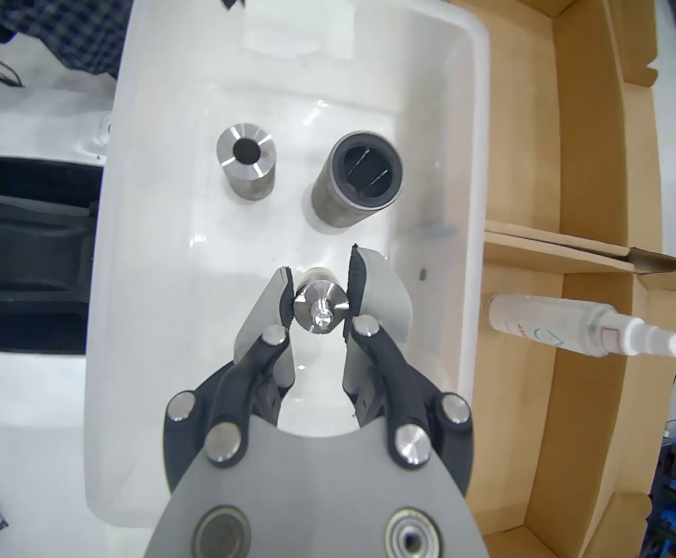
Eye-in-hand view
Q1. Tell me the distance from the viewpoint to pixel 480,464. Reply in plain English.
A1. From the lens, pixel 480,464 is about 257mm away.

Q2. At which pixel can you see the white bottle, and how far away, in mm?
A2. 559,323, 183mm

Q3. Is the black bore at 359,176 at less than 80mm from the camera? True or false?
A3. False

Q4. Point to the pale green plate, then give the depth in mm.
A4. I can't tell, because I don't see any pale green plate.

